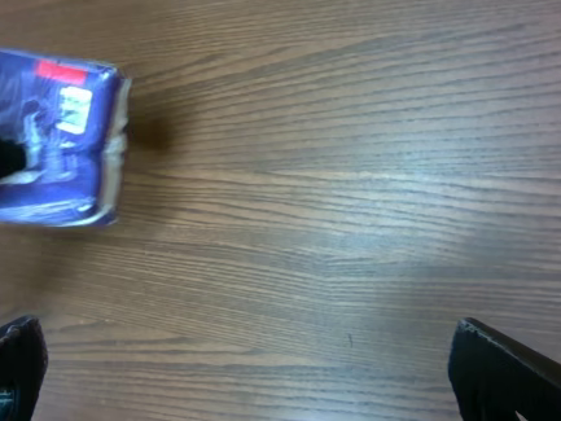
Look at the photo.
Prompt: Estimate how far from the lens the purple packet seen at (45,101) is.
Response: I'd estimate 0.311 m.

